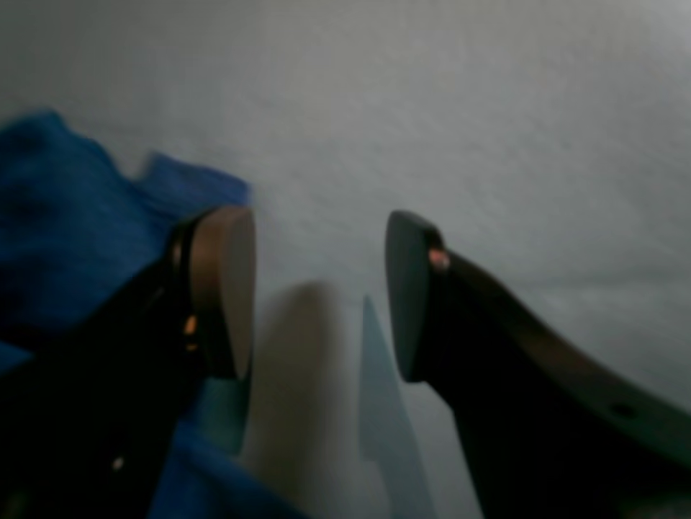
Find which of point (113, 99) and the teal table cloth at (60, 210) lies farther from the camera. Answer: point (113, 99)
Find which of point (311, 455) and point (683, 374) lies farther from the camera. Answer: point (683, 374)
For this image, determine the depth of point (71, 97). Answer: 14.5 cm
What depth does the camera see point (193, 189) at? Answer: 14.1 cm
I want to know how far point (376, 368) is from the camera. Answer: 13.4 cm
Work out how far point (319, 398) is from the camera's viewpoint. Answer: 12.9 cm
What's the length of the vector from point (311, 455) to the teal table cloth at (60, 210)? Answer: 10.9 cm
